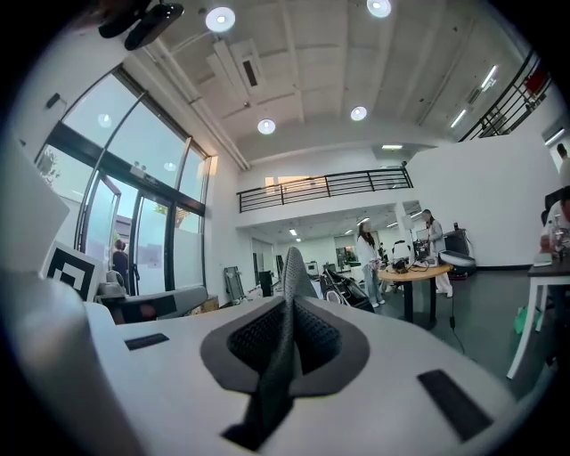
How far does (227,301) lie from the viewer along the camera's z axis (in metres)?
3.195

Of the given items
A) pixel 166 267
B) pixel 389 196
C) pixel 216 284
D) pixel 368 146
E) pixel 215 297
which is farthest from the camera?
pixel 368 146

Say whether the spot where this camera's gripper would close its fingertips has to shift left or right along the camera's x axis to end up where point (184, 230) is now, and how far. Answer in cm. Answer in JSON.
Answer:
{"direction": "left", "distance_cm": 236.0}

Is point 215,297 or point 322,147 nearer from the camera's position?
point 215,297

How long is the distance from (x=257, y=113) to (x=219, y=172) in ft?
8.296

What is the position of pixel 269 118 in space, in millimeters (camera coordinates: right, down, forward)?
(-725, -4060, 4023)

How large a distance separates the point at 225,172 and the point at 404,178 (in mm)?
6137

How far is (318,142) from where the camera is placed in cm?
426.3

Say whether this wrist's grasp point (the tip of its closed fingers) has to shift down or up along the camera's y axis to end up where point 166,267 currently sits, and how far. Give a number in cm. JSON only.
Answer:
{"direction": "down", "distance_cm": 65.5}

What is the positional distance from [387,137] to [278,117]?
163.86 inches

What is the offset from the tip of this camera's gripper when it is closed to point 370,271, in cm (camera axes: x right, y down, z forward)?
(151.3, 70.0, 212.7)

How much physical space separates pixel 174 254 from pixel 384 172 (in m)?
6.447

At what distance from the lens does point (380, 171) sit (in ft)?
12.966

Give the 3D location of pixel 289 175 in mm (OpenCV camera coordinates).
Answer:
(-17, -1901, 4504)

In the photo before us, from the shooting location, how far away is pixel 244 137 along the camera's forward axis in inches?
182.72

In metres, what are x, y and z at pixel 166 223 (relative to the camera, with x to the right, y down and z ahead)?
(-2.442, -0.131, 2.153)

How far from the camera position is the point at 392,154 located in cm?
435.2

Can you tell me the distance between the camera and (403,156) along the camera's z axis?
13.951 ft

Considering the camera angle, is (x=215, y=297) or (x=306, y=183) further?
(x=306, y=183)

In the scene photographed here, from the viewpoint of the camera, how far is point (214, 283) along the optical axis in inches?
114.16

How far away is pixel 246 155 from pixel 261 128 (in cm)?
141.0

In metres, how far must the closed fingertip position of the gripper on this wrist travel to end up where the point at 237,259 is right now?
4.389

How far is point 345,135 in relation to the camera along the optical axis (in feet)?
13.532

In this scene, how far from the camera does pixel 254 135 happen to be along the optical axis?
15.393 ft

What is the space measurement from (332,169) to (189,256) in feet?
16.079

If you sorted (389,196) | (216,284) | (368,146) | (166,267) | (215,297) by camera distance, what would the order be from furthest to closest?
(368,146) → (389,196) → (216,284) → (215,297) → (166,267)
